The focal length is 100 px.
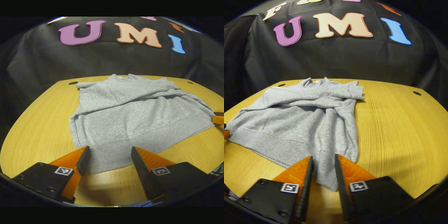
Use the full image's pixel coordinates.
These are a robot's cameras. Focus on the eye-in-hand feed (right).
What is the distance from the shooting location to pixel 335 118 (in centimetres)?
22.2

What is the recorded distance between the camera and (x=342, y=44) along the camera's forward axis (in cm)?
46.5

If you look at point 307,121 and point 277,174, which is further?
point 307,121

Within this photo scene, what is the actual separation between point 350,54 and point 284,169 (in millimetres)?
649

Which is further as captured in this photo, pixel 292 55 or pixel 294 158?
pixel 292 55

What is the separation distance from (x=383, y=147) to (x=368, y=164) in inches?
1.95

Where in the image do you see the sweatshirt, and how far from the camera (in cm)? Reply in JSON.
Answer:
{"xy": [301, 120], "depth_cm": 21.9}

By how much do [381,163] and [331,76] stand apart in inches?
24.11

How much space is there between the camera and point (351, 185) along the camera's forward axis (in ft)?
0.203

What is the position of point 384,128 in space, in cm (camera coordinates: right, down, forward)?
(11.0, 4.2, 20.2)

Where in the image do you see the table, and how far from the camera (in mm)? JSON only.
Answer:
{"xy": [403, 131], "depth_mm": 189}

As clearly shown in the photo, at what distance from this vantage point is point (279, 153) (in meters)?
0.139

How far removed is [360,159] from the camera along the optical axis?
0.142m

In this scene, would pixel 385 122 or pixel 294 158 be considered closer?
pixel 294 158

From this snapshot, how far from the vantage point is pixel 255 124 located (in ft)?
0.646

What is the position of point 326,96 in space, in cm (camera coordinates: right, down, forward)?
(-2.7, -5.3, 29.1)

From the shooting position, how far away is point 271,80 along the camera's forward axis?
71.0 centimetres

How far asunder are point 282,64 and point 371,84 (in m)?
0.653

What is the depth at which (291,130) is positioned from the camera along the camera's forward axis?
0.192m
